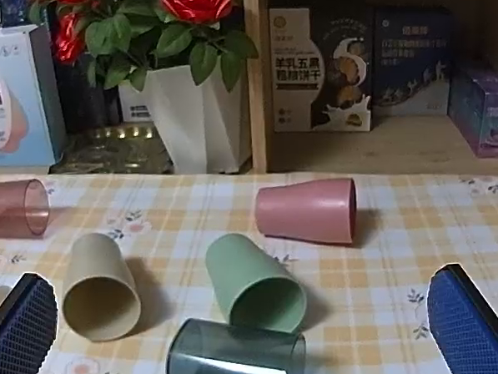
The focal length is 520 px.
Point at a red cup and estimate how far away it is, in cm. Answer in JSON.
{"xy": [309, 209], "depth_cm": 53.8}
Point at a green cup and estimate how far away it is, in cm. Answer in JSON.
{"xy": [262, 307], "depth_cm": 46.0}
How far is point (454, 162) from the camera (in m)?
0.765
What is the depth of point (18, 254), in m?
0.567
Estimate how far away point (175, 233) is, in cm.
59.9
